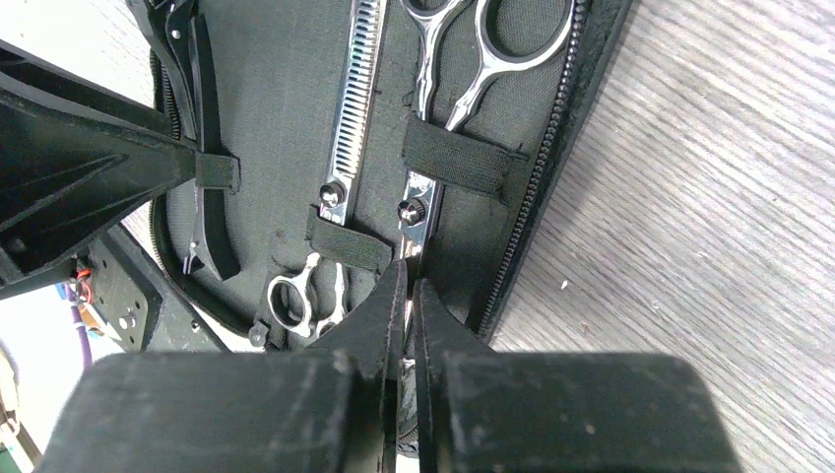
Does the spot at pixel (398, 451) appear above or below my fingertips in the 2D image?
Below.
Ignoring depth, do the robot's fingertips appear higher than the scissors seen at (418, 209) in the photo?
No.
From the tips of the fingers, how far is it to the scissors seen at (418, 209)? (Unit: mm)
Roughly 29 mm.
